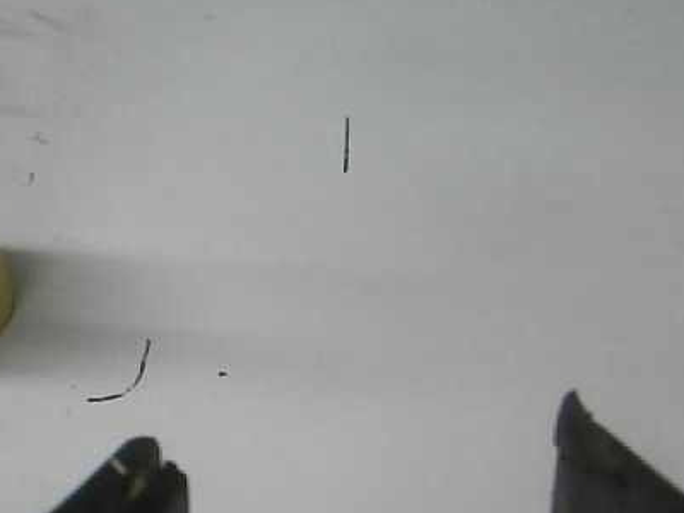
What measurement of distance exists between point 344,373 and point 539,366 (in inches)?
3.53

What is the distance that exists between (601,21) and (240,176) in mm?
248

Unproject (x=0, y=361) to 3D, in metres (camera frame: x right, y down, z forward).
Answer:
(-0.148, 0.046, 0.368)

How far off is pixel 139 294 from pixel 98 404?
2.17 inches

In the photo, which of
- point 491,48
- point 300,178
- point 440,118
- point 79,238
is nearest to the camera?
point 79,238

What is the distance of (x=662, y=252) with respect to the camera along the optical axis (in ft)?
1.39

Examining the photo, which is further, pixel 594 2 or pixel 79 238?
pixel 594 2

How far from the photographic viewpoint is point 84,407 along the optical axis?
35.9cm

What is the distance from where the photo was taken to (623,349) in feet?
1.29

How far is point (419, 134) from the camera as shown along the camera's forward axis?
1.495ft

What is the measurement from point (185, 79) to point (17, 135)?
9.2cm

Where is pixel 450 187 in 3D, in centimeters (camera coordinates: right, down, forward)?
(5.7, -3.6, 43.8)

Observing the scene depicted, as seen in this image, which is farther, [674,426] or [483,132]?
[483,132]

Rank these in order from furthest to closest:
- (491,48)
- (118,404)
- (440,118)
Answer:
(491,48)
(440,118)
(118,404)

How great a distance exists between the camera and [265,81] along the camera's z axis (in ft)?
1.53

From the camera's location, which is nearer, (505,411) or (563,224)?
(505,411)

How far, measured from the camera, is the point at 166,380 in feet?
1.21

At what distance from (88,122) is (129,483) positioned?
37.5 cm

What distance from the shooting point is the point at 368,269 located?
407 millimetres

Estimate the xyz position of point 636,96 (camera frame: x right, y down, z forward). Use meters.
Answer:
(0.168, -0.091, 0.482)

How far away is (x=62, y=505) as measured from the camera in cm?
9.3

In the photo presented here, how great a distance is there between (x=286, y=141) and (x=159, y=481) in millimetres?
357

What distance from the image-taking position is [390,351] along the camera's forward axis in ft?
1.26
